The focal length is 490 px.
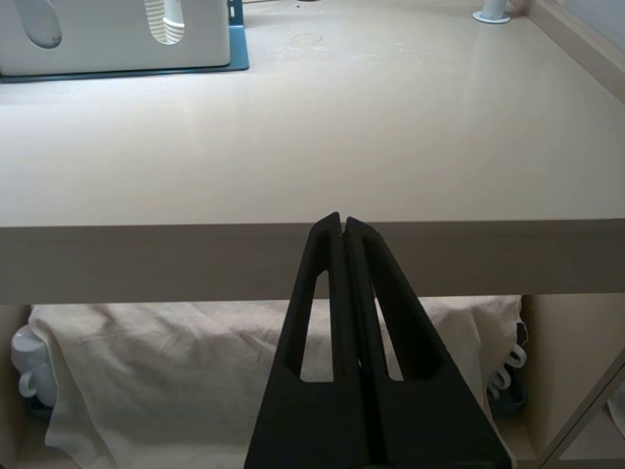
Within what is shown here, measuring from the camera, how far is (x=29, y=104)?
0.536m

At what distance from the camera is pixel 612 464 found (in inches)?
30.36

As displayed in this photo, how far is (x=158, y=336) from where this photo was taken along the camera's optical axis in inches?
27.66

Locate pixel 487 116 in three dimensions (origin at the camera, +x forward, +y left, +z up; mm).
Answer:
(534, -185, 125)

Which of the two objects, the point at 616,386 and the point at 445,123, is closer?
the point at 445,123

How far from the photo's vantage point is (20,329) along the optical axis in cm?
68.8

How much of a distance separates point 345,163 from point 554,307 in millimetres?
422

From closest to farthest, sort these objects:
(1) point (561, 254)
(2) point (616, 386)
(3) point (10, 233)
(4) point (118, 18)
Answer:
1. (3) point (10, 233)
2. (1) point (561, 254)
3. (4) point (118, 18)
4. (2) point (616, 386)

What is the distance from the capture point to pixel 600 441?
0.777 metres

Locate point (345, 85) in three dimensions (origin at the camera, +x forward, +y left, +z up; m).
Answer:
(0.586, -0.037, 0.174)

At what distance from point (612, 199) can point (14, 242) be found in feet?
1.636

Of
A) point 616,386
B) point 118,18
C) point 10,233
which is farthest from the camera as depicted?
point 616,386

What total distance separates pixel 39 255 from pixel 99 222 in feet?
0.209

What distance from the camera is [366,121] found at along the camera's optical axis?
520 millimetres

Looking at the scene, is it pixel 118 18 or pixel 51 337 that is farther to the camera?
pixel 51 337

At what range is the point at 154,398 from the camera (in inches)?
28.52

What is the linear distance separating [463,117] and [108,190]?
1.185ft

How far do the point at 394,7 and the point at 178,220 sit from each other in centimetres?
59.0

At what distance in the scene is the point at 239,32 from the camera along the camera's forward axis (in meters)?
0.697

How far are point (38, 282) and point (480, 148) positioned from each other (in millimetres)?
427

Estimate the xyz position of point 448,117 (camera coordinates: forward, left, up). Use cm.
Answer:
(52.9, -14.2, 12.3)

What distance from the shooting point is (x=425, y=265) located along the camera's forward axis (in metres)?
0.429
